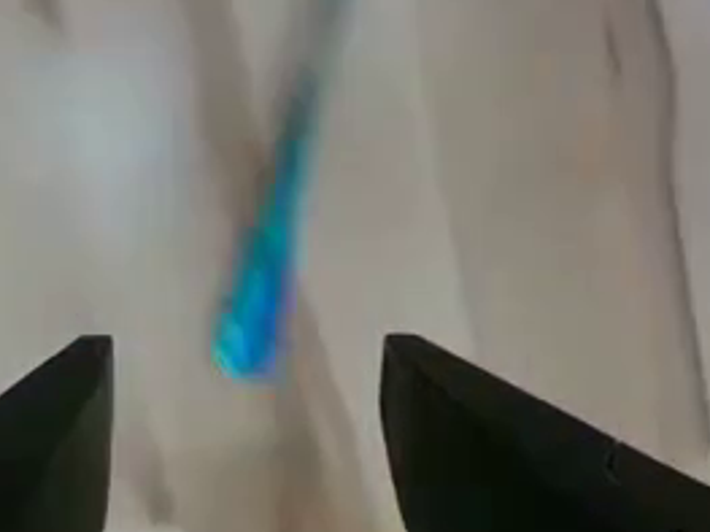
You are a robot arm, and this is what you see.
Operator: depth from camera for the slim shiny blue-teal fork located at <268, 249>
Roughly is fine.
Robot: 24 cm
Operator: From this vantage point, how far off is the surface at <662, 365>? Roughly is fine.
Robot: 25 cm
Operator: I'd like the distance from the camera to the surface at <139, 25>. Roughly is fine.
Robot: 23 cm
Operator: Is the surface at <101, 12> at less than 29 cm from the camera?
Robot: Yes
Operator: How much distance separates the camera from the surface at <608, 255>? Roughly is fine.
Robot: 24 cm
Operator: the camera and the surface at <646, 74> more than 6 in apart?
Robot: Yes
